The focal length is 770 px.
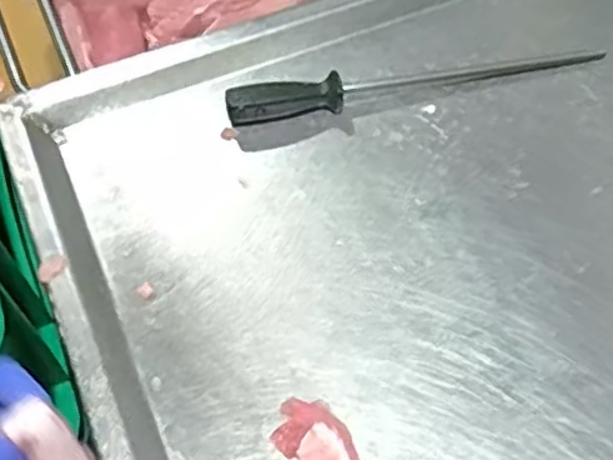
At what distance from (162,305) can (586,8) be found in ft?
1.85

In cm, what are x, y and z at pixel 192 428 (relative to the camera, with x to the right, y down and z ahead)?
(-9.3, 16.2, 63.5)

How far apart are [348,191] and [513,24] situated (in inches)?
11.10

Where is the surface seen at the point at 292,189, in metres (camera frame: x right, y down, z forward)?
(-0.014, -0.040, 0.761)

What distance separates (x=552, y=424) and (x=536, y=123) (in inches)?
12.07

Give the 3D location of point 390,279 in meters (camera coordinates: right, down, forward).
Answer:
(0.077, 0.045, 0.710)

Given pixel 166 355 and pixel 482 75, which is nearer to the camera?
pixel 166 355

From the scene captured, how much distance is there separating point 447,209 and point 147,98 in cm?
32.4

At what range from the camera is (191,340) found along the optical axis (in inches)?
26.65

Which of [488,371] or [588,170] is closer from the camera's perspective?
[488,371]

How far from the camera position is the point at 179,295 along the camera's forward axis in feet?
2.29

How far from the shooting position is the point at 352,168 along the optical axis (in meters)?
0.77

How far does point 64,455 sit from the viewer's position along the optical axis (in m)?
0.44

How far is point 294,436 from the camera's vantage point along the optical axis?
0.63m

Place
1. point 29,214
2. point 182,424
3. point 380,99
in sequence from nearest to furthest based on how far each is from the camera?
point 182,424, point 29,214, point 380,99

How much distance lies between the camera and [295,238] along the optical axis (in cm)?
73.2

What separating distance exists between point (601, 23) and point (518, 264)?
0.31 meters

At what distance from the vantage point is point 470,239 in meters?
0.73

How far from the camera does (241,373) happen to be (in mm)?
661

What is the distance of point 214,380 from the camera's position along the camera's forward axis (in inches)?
25.91

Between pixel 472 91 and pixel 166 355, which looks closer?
pixel 166 355

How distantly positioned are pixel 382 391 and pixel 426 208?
7.48 inches

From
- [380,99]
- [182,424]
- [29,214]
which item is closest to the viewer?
[182,424]
